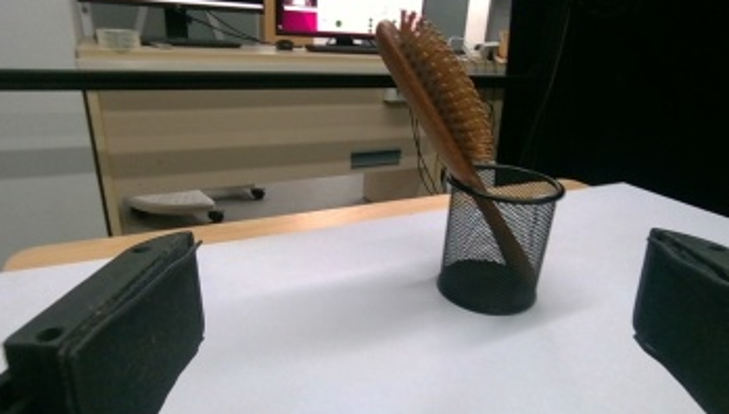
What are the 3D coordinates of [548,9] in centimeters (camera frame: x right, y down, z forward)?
(58.1, -62.4, 143.7)

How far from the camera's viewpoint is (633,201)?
2.072ft

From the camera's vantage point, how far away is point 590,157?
1630 mm

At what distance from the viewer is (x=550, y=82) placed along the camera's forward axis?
1.47m

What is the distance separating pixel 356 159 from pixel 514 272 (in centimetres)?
137.4

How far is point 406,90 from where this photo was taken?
304 millimetres

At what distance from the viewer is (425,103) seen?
30.1cm

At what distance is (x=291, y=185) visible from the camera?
2478 mm

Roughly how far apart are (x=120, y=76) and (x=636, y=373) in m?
1.06

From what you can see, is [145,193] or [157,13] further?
[157,13]

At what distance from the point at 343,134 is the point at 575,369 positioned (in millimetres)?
1396

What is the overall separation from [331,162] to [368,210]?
1.07m

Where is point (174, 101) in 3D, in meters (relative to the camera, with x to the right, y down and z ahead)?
(-0.557, -0.309, 1.338)

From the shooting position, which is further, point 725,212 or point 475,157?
point 725,212

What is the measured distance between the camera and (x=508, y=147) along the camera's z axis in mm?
1602

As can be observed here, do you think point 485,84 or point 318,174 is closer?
point 485,84

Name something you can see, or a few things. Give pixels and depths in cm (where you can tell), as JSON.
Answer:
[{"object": "hairbrush", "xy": [439, 86], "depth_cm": 30.2}, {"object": "mesh cup", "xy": [496, 243]}]

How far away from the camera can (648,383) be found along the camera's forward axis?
284mm
